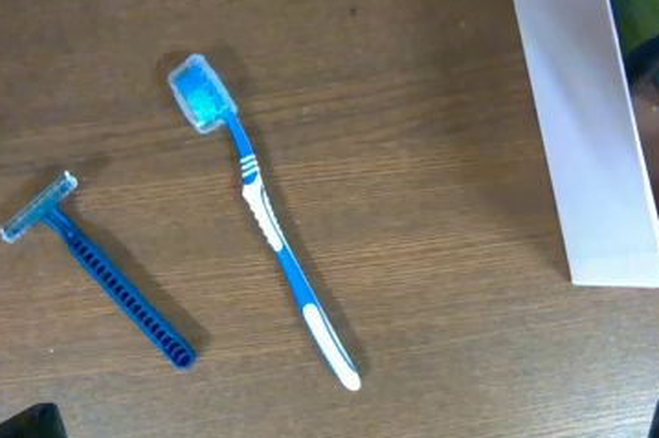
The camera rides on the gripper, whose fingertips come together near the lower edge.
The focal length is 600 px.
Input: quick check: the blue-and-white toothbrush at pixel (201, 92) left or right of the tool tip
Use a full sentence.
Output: The side of the gripper that the blue-and-white toothbrush at pixel (201, 92) is on is the left.
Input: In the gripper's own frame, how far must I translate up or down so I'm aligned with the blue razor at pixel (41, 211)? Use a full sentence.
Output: The gripper's vertical error to the blue razor at pixel (41, 211), expressed in its own frame, is 53 mm down.
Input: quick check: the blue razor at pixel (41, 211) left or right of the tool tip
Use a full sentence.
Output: The side of the gripper that the blue razor at pixel (41, 211) is on is the left.
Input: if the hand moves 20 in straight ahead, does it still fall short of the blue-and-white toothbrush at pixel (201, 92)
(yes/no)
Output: No.
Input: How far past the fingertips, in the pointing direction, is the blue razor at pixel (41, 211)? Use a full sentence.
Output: Along the gripper's pointing direction, the blue razor at pixel (41, 211) lies ahead of the fingertips by 197 mm.
